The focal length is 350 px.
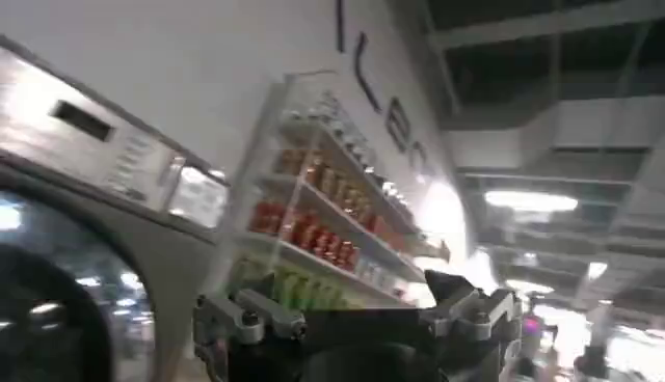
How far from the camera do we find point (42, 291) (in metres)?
0.459

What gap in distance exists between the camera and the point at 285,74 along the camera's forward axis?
6.724 ft

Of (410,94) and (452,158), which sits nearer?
(410,94)

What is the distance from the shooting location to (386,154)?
340.9 cm

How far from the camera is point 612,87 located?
3.743m

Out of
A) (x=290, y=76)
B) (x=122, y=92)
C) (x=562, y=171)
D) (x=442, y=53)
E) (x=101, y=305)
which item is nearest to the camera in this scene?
(x=101, y=305)

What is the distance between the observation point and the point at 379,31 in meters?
3.016

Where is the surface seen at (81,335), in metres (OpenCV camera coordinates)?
(-0.375, 0.203, 0.501)

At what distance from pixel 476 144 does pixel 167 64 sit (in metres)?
4.342

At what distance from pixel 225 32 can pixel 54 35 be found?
0.729 meters

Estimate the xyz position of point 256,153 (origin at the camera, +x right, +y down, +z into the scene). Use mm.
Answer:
(-429, -238, 1840)

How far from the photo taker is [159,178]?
1.851ft

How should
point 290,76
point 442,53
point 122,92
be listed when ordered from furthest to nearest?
point 442,53
point 290,76
point 122,92

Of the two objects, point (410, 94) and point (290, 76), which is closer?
point (290, 76)

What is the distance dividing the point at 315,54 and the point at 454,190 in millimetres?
4201

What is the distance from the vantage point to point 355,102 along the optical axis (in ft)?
9.191

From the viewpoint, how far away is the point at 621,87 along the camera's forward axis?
358.8cm

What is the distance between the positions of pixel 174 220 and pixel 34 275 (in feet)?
0.651

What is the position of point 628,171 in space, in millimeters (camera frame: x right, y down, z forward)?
(3907, -348, 4558)

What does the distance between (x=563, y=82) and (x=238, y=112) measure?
4052mm

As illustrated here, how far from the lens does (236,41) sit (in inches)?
67.34

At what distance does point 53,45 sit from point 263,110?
970 millimetres

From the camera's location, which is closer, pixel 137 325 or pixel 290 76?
pixel 137 325
